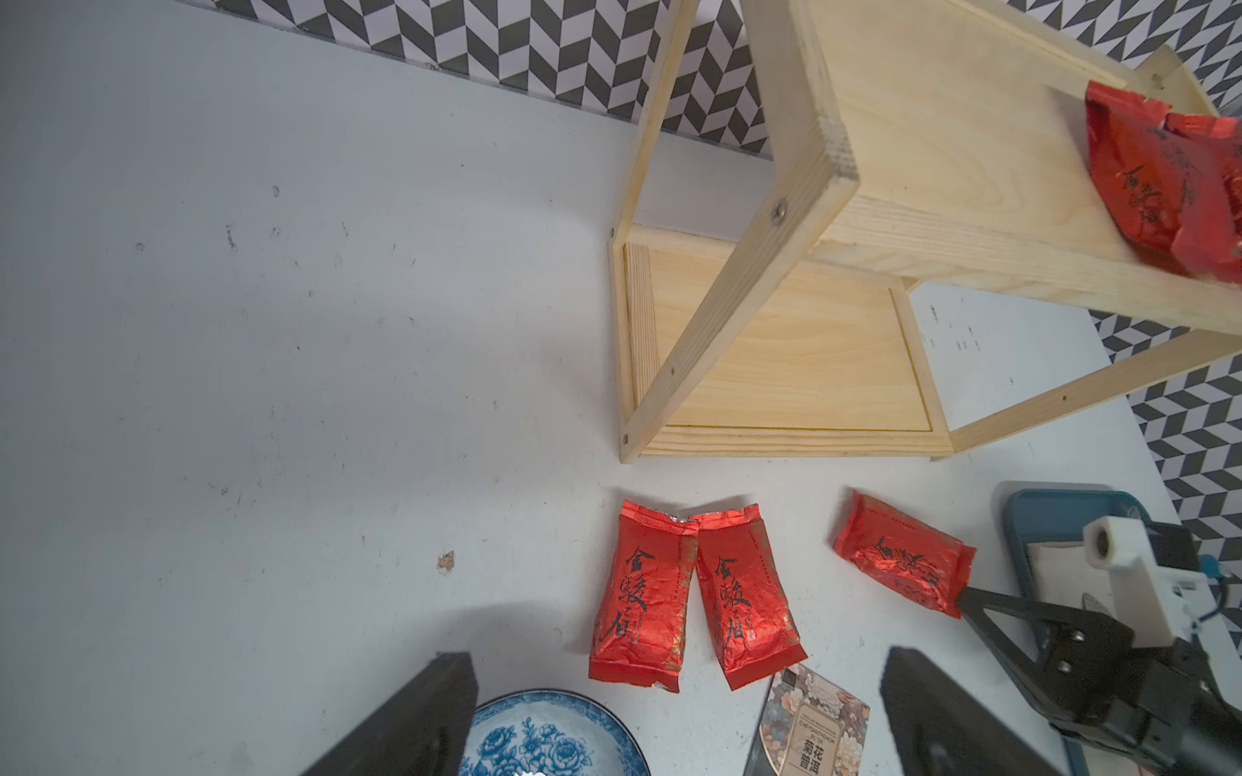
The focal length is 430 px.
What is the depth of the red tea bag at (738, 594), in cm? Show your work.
Real span ≈ 5.2 cm
Edges: (704, 606), (779, 582)
Span in the image = √((779 - 704)² + (606 - 582)²) = 79 px
Distance = focal length × real span / span in the image = 430 × 5.2 / 79 = 28.3 cm
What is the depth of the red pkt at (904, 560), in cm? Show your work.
Real span ≈ 5.4 cm
Edges: (891, 588), (923, 523)
Span in the image = √((923 - 891)² + (588 - 523)²) = 72 px
Distance = focal length × real span / span in the image = 430 × 5.4 / 72 = 32.2 cm
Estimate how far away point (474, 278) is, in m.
0.322
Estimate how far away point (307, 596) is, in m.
0.231
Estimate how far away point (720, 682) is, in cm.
28.5
